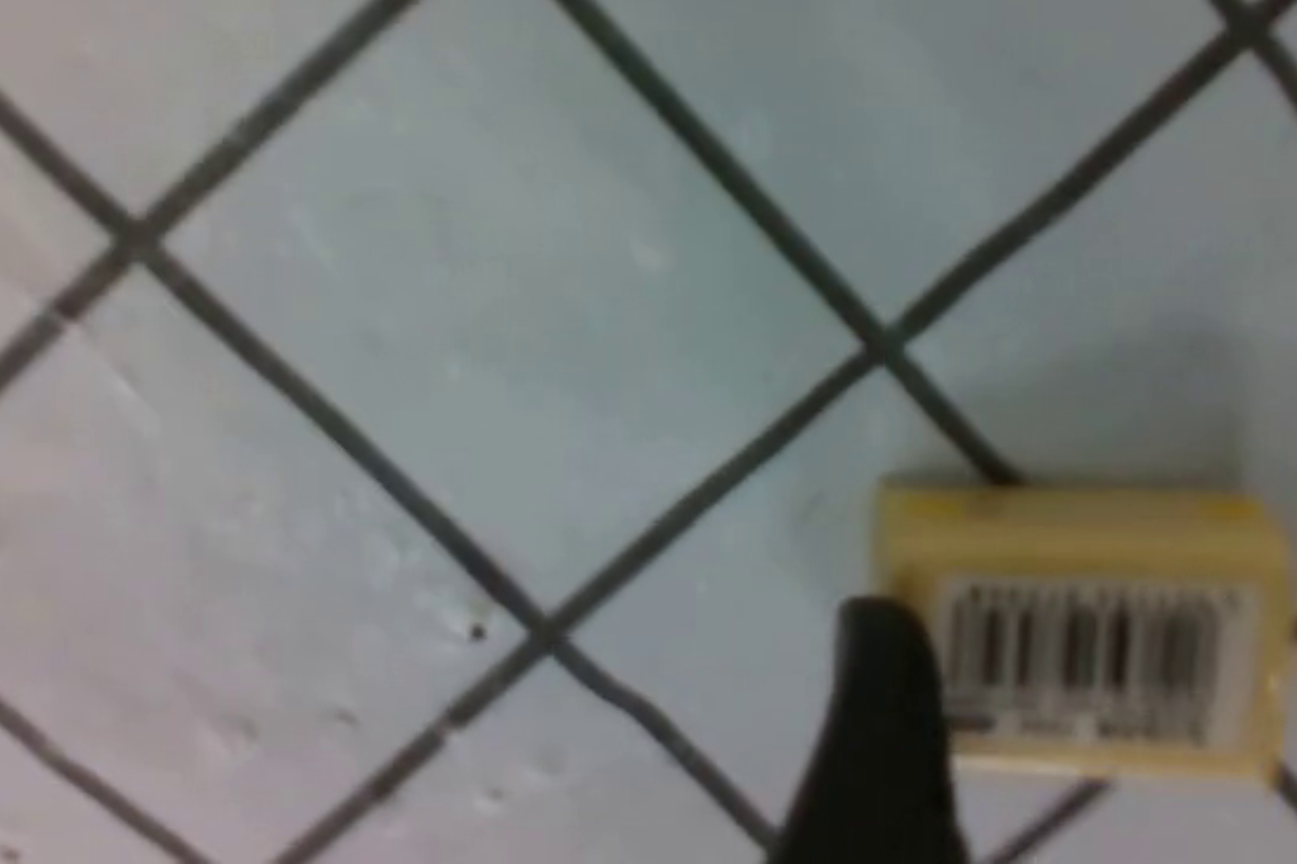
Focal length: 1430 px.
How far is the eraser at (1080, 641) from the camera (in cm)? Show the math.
Physical span: about 2.6 cm
Opposite edges: (1075, 772), (1086, 488)
Apparent span = sqrt((1086 - 1075)^2 + (772 - 488)^2) = 284 px
Depth = focal length * physical span / apparent span = 1430 * 2.6 / 284 = 13.1 cm
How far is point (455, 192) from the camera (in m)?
0.13
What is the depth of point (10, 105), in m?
0.12
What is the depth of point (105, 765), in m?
0.14
